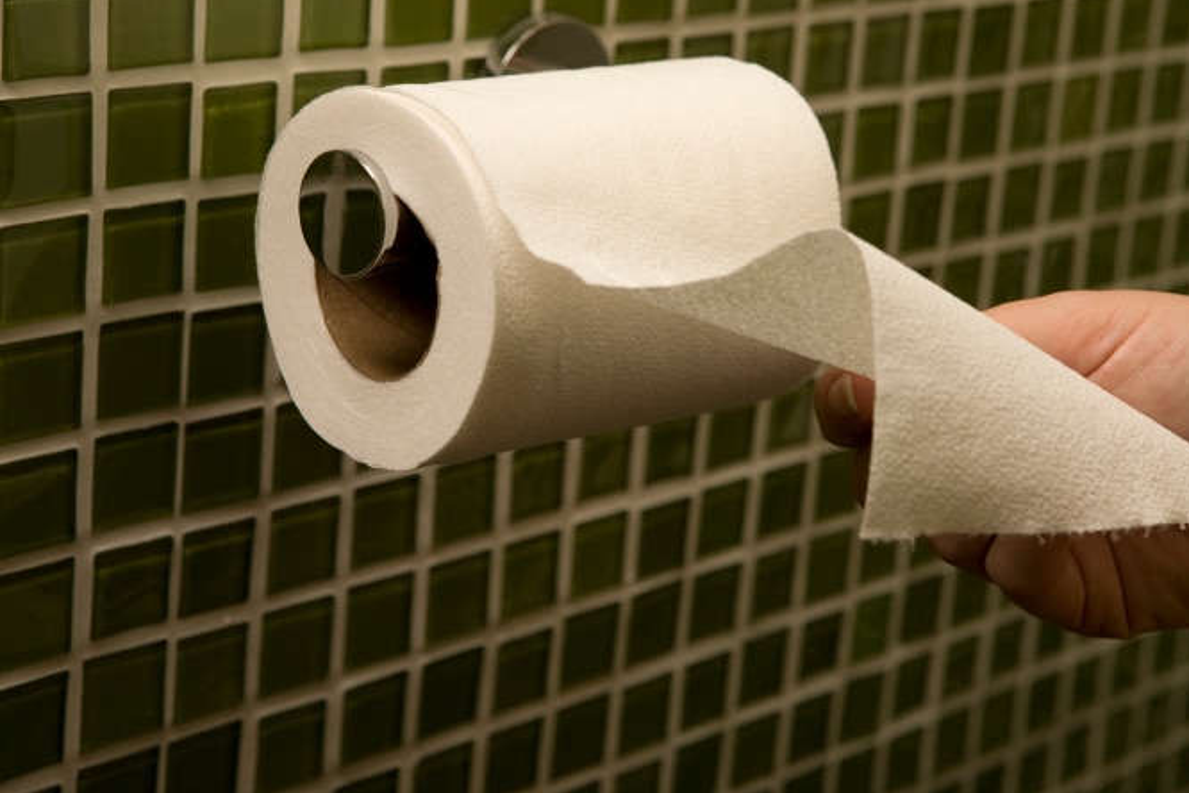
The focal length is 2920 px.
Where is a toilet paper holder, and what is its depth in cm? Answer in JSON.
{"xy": [368, 199], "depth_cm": 62.5}
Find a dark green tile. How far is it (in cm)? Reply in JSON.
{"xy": [122, 695], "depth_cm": 70.6}
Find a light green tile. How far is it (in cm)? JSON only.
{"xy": [152, 15], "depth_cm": 66.5}
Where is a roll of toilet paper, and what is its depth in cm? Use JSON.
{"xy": [679, 302], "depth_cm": 58.9}
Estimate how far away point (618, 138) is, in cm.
62.3
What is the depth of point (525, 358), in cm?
60.4
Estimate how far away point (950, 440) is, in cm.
58.5
